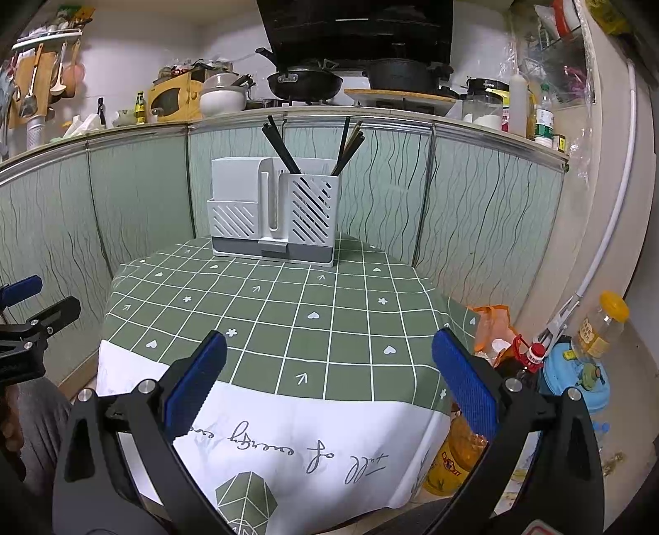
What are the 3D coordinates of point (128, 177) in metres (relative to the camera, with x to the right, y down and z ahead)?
(-0.680, -0.302, 0.621)

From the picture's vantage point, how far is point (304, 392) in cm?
23.2

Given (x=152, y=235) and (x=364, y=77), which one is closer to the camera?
(x=152, y=235)

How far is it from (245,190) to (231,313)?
0.220 m

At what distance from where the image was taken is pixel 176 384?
68mm

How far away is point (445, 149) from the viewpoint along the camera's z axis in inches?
22.84

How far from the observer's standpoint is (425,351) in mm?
286

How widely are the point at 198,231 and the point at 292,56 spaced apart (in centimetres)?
101.7

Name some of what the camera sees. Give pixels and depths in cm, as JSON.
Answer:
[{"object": "yellow oil bottle", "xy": [455, 459], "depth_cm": 34.0}, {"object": "utensil holder", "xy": [274, 216], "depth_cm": 43.0}, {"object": "table", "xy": [289, 305], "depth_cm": 35.2}]

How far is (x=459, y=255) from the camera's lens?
0.695 m

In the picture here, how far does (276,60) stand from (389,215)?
2.226 ft

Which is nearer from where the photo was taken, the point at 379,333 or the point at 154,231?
the point at 379,333

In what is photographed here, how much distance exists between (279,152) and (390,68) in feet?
2.343

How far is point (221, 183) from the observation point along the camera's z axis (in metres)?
0.423

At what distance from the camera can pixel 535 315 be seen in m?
0.608

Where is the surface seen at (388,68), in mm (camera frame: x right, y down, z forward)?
(217, -727, 707)

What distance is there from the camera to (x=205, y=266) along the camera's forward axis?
42.8 cm

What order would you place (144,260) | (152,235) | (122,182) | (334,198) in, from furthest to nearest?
(152,235) > (122,182) > (144,260) > (334,198)
